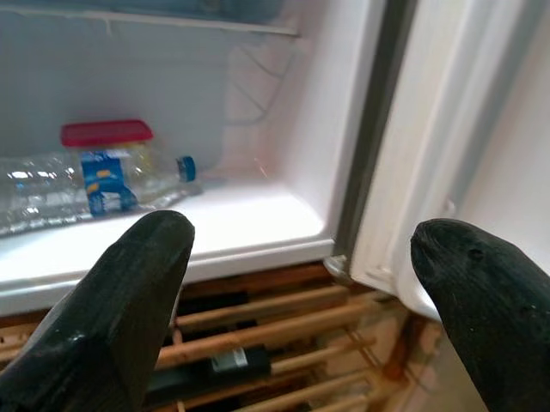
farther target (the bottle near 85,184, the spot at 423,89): bottle near 85,184
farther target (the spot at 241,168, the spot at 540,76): spot at 241,168
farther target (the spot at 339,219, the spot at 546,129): spot at 339,219
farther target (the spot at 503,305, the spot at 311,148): spot at 311,148
